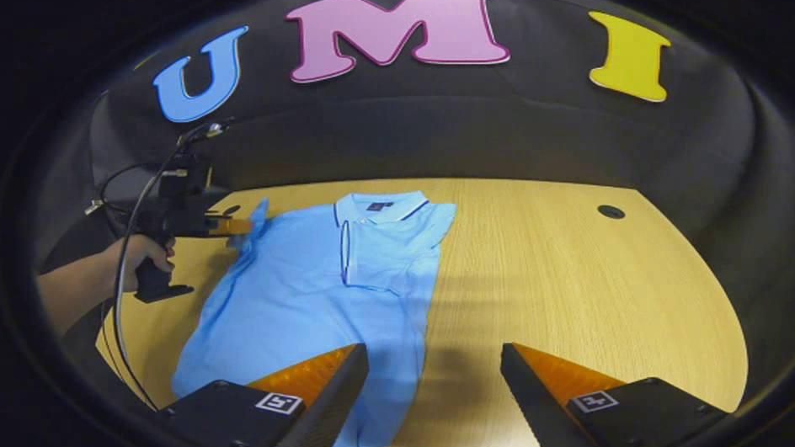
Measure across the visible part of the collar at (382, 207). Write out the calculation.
Actual size ≈ 17.0 cm
Edges: (333, 210), (421, 206)
Apparent size = √((421 - 333)² + (210 - 206)²) = 88 px
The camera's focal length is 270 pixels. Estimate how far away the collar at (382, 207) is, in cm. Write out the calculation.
Depth = focal length × actual size / apparent size = 270 × 17.0 / 88 = 52.2 cm
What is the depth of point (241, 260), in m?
0.39
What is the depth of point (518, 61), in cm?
37.4
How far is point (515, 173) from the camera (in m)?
0.59
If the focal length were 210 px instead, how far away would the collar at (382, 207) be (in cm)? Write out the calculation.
Depth = focal length × actual size / apparent size = 210 × 17.0 / 88 = 40.6 cm
